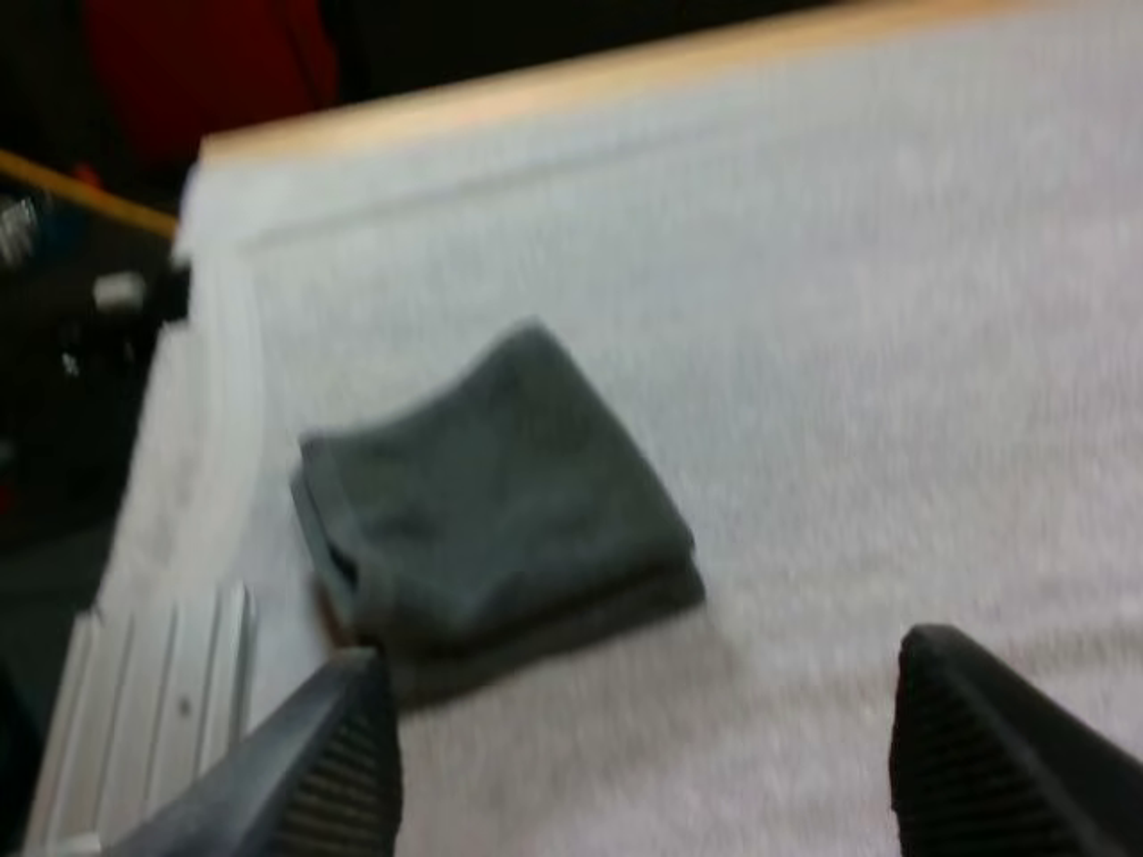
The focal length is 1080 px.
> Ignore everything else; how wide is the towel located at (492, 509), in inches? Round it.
6 in
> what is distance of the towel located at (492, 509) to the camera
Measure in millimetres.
The towel located at (492, 509) sits about 477 mm away.
